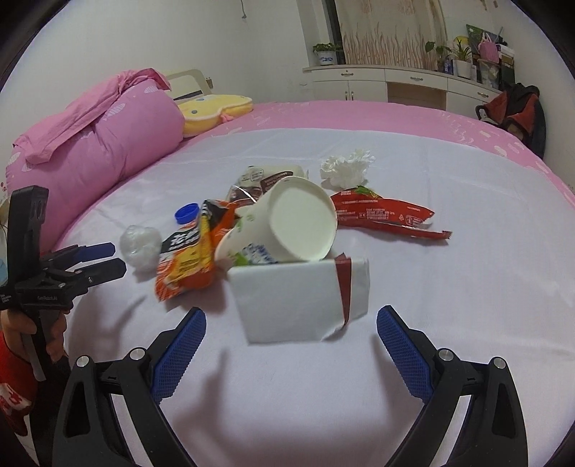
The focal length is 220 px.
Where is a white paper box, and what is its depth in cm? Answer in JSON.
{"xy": [298, 297], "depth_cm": 13.2}
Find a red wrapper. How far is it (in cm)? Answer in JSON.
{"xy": [385, 211], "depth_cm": 19.0}
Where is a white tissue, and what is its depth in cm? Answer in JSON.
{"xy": [347, 168], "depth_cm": 25.0}
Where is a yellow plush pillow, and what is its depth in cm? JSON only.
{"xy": [212, 111], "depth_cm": 89.7}
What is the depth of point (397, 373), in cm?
10.9
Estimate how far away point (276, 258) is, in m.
0.13
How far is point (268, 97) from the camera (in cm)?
221.0
